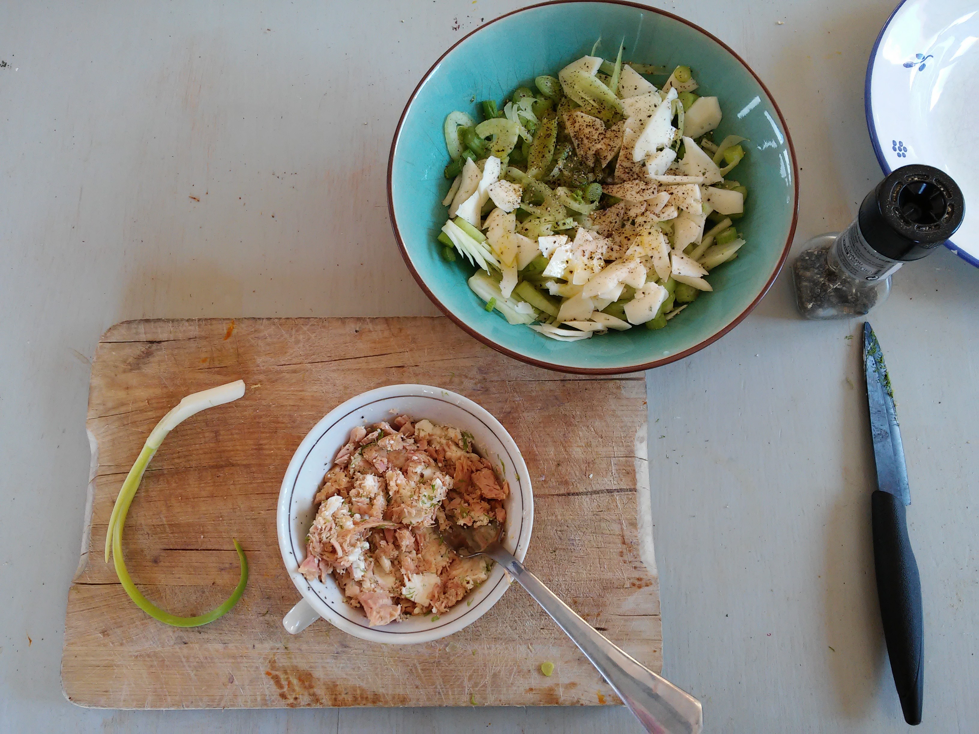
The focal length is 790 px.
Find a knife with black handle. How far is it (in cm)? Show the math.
Location: (893, 537)
Endpoints: (866, 323), (913, 722)
Apparent size = √((913 - 866)² + (722 - 323)²) = 402 px
True size ≈ 21.4 cm
Depth = focal length × true size / apparent size = 790 × 21.4 / 402 = 42.1 cm
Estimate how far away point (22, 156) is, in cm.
50.1
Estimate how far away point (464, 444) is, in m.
0.393
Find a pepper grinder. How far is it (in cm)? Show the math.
Location: (876, 243)
Endpoints: (800, 309), (953, 180)
Apparent size = √((953 - 800)² + (309 - 180)²) = 200 px
True size ≈ 9.9 cm
Depth = focal length × true size / apparent size = 790 × 9.9 / 200 = 39.1 cm
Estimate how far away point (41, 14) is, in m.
0.523
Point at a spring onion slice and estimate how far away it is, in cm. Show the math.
Location: (129, 495)
Endpoints: (155, 619), (184, 397)
Apparent size = √((184 - 155)² + (619 - 397)²) = 224 px
True size ≈ 11.6 cm
Depth = focal length × true size / apparent size = 790 × 11.6 / 224 = 40.9 cm
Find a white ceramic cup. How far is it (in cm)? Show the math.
Location: (323, 459)
Endpoints: (294, 633), (480, 406)
Apparent size = √((480 - 294)² + (633 - 406)²) = 293 px
True size ≈ 13.8 cm
Depth = focal length × true size / apparent size = 790 × 13.8 / 293 = 37.2 cm
